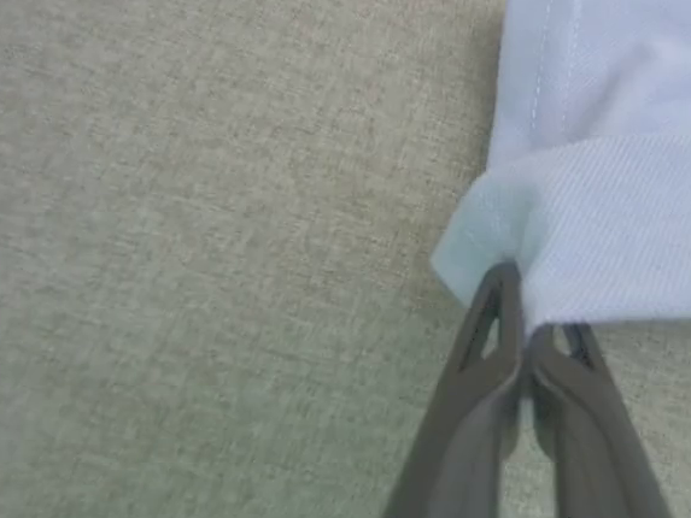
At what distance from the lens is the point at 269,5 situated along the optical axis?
0.497 ft

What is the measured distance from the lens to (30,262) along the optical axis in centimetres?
12.7

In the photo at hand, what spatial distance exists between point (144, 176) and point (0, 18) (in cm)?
4.9

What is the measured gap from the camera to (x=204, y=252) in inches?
5.08

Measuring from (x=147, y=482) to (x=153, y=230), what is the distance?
4.7 centimetres

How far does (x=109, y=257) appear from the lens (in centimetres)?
12.8

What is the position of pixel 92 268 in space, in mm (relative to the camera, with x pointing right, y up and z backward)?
(-46, -1, -127)

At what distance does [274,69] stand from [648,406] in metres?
0.12

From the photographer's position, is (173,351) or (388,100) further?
(388,100)

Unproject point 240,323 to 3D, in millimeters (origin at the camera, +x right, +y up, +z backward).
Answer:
(-20, -12, -125)

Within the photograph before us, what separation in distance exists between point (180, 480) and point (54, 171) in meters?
0.07

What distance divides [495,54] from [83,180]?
9.9 cm

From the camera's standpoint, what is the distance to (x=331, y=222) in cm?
13.3

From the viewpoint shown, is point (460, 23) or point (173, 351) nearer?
point (173, 351)

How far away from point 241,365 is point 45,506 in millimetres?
38

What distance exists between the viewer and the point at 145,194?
132 millimetres

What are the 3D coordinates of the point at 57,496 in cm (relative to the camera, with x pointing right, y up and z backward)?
(-4.7, -4.0, -11.5)

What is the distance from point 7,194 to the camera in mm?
131

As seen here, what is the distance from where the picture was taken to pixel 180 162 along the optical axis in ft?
0.44

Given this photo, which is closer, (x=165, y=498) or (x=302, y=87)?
(x=165, y=498)

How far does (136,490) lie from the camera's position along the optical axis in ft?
0.38
